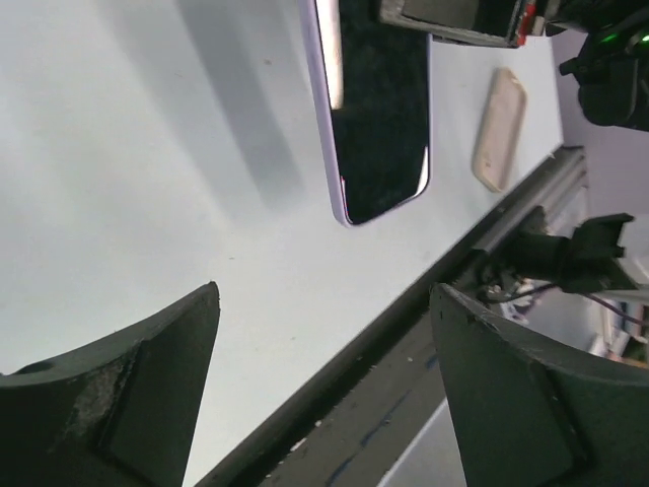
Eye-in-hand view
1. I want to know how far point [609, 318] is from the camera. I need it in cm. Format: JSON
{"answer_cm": 90.2}
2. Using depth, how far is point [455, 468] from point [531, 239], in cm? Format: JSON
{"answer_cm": 31.7}
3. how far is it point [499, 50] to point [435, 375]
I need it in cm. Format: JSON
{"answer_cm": 41.7}
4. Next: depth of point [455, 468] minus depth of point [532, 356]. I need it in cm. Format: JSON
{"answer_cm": 42.9}
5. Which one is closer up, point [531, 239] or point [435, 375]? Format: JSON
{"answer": "point [435, 375]"}
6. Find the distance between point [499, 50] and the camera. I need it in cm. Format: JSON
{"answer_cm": 50.6}
